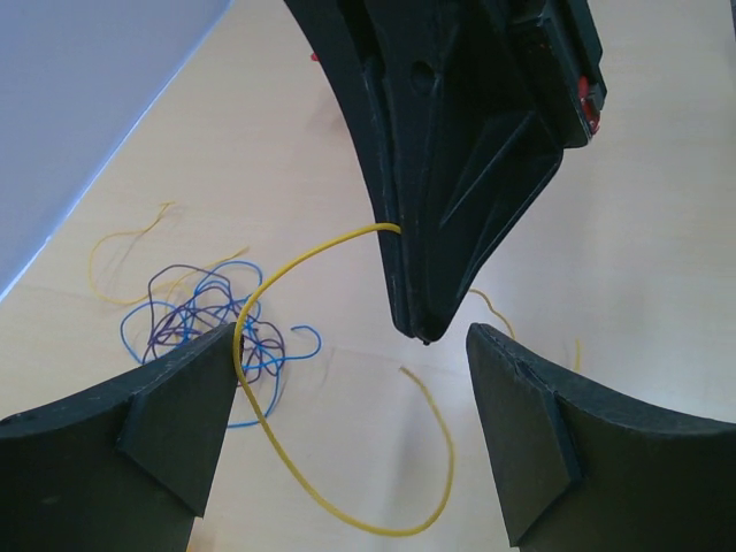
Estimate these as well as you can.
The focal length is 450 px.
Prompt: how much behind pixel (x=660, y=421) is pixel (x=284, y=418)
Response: 0.27 m

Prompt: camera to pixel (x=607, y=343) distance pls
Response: 0.32 m

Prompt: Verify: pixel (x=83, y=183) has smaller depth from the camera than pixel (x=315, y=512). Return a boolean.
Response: false

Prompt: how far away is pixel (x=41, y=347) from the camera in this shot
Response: 0.44 m

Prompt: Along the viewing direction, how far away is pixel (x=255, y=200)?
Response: 0.48 m

